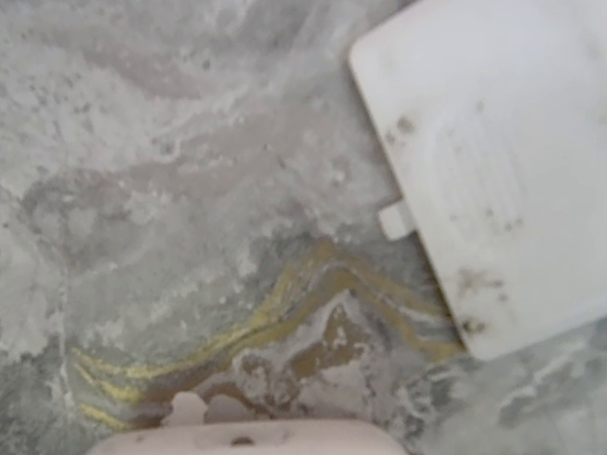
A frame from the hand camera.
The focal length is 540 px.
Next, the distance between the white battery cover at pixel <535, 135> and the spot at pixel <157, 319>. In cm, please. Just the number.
6.2

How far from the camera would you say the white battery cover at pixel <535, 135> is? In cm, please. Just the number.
8.1

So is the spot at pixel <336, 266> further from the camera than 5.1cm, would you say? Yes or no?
Yes.

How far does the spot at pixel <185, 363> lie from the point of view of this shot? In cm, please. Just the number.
8.9

